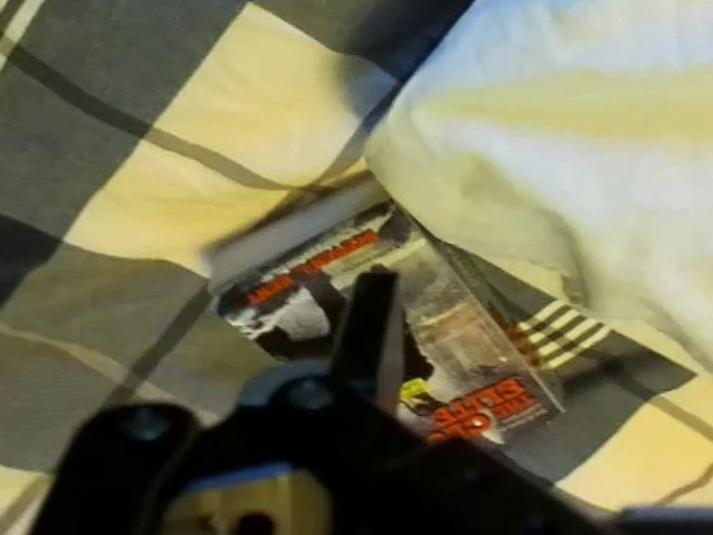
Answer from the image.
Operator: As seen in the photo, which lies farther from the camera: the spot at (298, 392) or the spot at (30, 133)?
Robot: the spot at (30, 133)
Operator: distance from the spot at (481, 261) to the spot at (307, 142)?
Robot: 4.1 in
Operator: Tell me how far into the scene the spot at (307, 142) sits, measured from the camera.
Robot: 16.4 in
